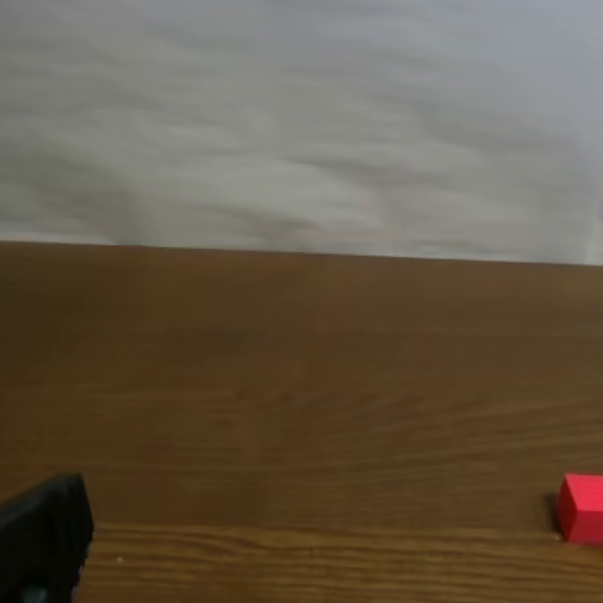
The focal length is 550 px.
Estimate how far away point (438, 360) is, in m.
0.46
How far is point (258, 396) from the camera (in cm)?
40.8
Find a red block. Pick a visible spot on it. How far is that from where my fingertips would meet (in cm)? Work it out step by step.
Where the fingertips would meet: pixel (350, 511), depth ~ 9.7 cm
Red block: pixel (588, 505), depth ~ 30.1 cm
Ahead = object depth - fingertip depth = 30.1 - 9.7 = 20.4 cm
Right of the fingertips ~ 13.1 cm
Down from the fingertips ~ 7.2 cm
Total distance = sqrt(ahead**2 + right**2 + down**2) = sqrt(20.4**2 + 13.1**2 + 7.2**2) = 25.3 cm
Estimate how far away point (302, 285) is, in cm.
56.9
